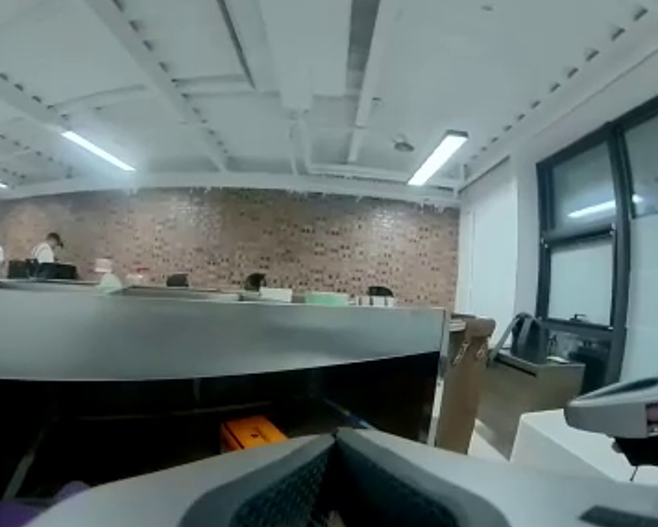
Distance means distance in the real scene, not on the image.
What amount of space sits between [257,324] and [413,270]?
381.1 centimetres

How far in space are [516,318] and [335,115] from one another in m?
2.52

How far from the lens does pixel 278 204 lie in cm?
383.3

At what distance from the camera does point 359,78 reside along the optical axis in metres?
2.18

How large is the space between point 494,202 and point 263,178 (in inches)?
119.18

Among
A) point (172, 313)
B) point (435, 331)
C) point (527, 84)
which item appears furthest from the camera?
point (527, 84)

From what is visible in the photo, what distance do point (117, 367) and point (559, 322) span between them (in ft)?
10.16

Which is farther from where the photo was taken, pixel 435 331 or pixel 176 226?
pixel 176 226

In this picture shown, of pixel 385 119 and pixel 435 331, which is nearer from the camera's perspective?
pixel 435 331

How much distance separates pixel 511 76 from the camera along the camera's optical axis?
1907 mm

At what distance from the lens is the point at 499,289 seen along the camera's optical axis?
9.446ft

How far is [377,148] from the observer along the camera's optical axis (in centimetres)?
334.4

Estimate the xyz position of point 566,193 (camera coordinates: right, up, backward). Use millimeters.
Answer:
(2469, 810, -2409)

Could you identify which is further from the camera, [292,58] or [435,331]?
[292,58]

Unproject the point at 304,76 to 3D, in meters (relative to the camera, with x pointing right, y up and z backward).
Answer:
(-0.173, 1.321, -1.816)

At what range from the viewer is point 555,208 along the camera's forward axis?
2569 millimetres

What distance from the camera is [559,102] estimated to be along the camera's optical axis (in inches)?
74.82

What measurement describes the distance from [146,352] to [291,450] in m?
0.20

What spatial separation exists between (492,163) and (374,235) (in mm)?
1783

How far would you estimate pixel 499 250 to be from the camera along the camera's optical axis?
295.3 cm

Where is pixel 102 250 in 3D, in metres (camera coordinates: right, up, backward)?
(-3.353, 0.282, -3.517)

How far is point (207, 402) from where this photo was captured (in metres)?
0.64

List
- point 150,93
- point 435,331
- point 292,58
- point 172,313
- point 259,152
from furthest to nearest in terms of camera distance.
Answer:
1. point 259,152
2. point 150,93
3. point 292,58
4. point 435,331
5. point 172,313
